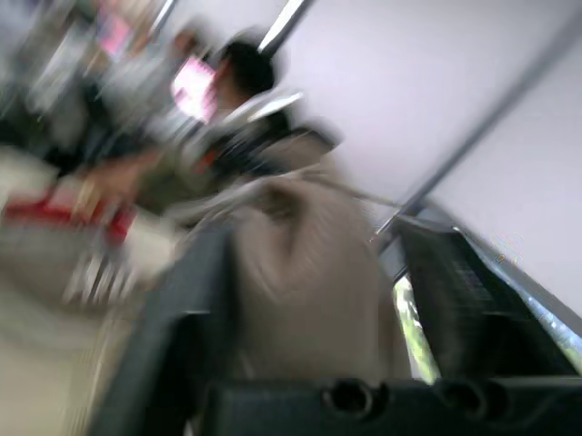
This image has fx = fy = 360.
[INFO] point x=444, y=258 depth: 8cm
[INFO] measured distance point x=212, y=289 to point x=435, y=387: 4cm
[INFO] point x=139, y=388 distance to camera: 6cm
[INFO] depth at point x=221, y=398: 6cm
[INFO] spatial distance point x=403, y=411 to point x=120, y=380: 5cm
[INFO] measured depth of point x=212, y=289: 7cm
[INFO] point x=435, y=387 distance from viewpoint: 6cm
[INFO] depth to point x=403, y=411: 5cm
